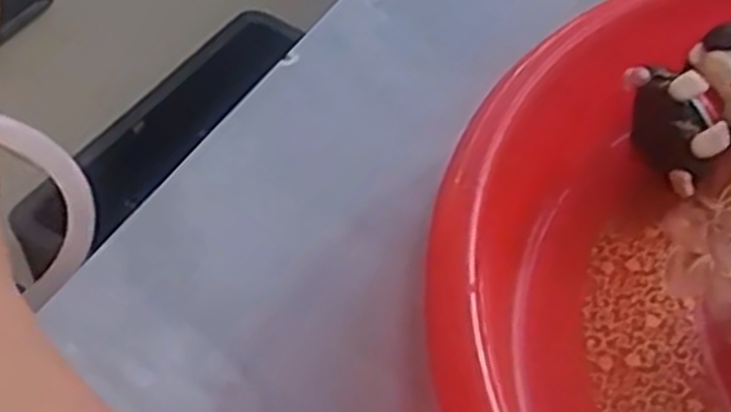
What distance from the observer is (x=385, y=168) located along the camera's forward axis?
203 mm

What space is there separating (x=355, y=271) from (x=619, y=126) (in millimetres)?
65

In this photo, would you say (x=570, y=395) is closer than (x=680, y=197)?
Yes

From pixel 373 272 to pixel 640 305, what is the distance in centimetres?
5.0

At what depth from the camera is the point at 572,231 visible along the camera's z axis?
194 mm

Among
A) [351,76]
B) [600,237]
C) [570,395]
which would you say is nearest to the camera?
[570,395]

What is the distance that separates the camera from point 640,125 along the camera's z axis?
0.650 ft

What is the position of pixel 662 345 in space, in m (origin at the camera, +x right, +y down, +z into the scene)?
(0.053, 0.025, 0.174)

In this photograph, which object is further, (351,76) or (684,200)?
(351,76)

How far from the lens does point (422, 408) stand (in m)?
0.164

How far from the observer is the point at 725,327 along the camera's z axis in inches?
6.99

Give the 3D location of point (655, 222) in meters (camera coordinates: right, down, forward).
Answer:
(0.058, 0.003, 0.193)

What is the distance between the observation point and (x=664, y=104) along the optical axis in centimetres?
18.9

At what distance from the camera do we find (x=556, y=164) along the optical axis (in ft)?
0.659

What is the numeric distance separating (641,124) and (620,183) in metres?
0.013

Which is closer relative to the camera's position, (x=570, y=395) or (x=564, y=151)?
(x=570, y=395)

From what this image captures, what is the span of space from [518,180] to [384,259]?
34 millimetres

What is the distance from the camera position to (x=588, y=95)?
19.8cm

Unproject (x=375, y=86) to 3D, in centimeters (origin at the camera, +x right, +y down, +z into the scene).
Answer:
(0.2, -2.7, 21.9)

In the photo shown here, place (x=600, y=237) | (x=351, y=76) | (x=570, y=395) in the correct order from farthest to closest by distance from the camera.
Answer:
1. (x=351, y=76)
2. (x=600, y=237)
3. (x=570, y=395)

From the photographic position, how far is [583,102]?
0.198 metres

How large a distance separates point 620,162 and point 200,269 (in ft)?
0.293

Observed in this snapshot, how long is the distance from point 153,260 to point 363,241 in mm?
39
